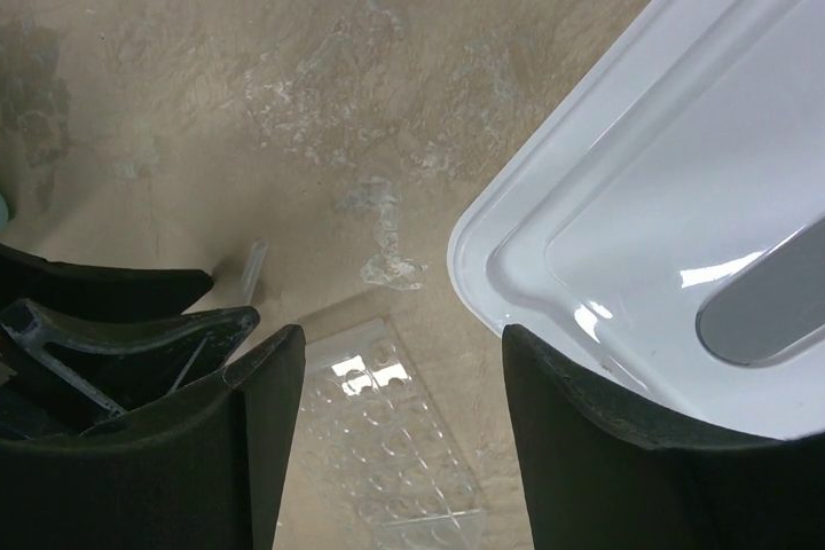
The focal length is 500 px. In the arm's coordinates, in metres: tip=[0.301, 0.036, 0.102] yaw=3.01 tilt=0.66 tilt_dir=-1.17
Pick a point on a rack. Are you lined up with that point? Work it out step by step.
Rack: pixel (394, 448)
Spot straight below the gripper: (470, 262)
Error right in the image ≈ -0.045 m
Error up in the image ≈ -0.125 m
Image right, in the arm's axes = (cos(yaw), sin(yaw)) = (cos(3.01), sin(3.01)) = (-0.991, 0.131)
Image up, in the arm's axes = (-sin(yaw), cos(yaw)) = (-0.131, -0.991)
Move = error right · image right + error up · image up = -0.045 · (-0.991, 0.131) + (-0.125) · (-0.131, -0.991) = (0.061, 0.118) m
New position = tip + move = (0.301, 0.036) + (0.061, 0.118) = (0.362, 0.154) m
Length of the move = √(0.061² + 0.118²) = 0.133 m
Lined up (within 0.02 m)? 0.133 ≥ 0.02, so no
